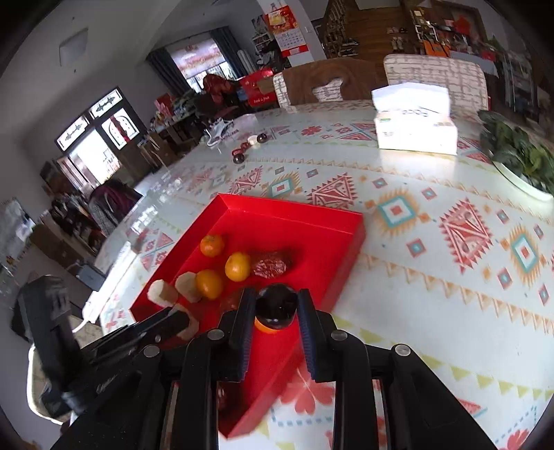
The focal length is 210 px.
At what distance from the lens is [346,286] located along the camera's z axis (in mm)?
192

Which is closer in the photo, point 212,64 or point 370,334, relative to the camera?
point 370,334

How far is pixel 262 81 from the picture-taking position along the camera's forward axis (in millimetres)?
2139

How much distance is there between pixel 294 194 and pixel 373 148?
0.17 meters

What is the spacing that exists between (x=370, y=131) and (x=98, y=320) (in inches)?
27.83

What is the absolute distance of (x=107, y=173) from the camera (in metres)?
3.47

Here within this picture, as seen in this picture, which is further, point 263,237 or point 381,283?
point 263,237

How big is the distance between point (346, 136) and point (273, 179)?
0.17 metres

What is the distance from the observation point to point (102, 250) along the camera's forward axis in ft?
1.90

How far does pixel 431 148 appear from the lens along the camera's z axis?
0.24 meters

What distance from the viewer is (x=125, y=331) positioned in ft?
0.53

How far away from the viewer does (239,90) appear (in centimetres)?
291.4

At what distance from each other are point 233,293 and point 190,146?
4.12 meters

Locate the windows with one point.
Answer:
[100,135]

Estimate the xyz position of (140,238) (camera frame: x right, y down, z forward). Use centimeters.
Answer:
(-33.2, -0.2, 45.7)

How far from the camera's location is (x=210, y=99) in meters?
2.88

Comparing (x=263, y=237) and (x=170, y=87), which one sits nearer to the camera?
(x=263, y=237)

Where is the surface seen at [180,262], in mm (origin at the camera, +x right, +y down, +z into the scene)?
(-143, 37, 304)
